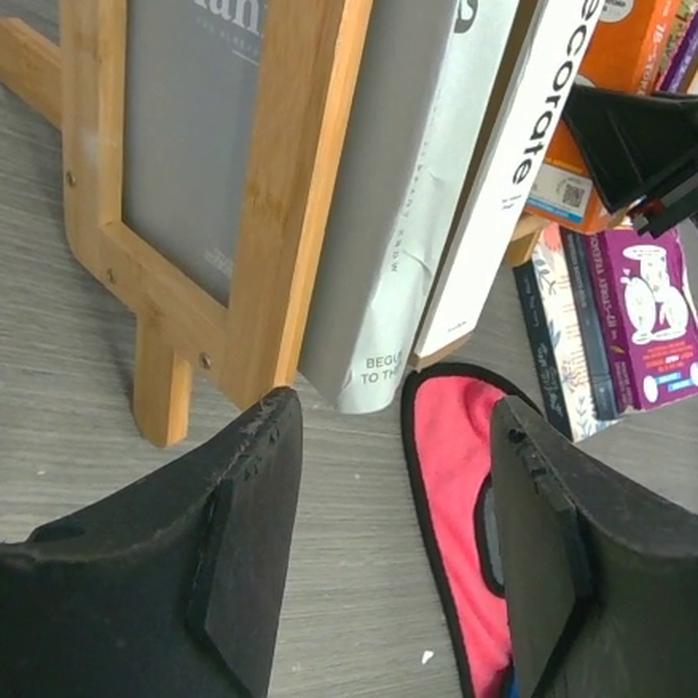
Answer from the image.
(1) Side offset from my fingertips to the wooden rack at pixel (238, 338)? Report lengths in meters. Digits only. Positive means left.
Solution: +0.061
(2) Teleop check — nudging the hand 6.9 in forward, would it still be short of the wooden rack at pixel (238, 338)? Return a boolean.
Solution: false
